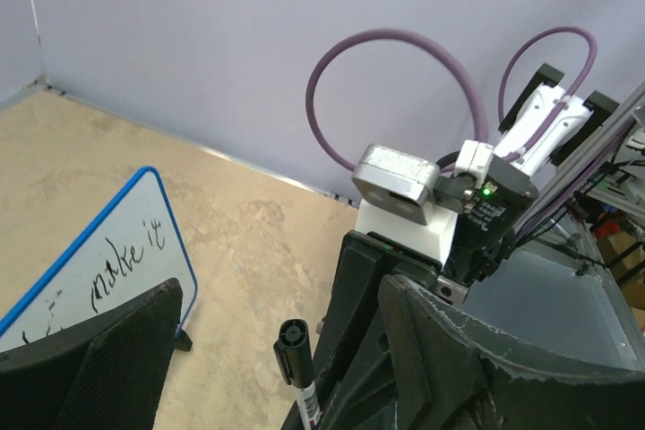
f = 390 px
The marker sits 0.023 m from the gripper's fingertips.
